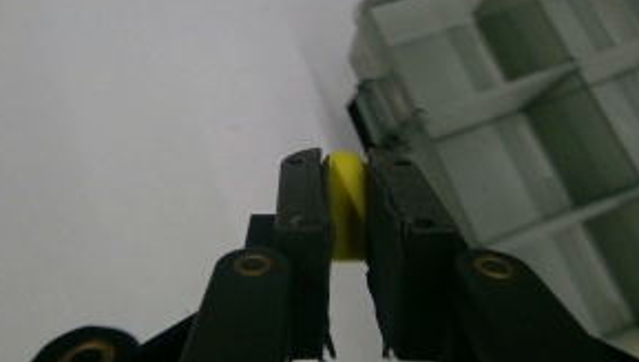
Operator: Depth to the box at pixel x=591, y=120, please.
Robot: 7 inches
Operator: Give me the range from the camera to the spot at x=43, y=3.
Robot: 8 inches
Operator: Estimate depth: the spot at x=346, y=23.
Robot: 8 inches
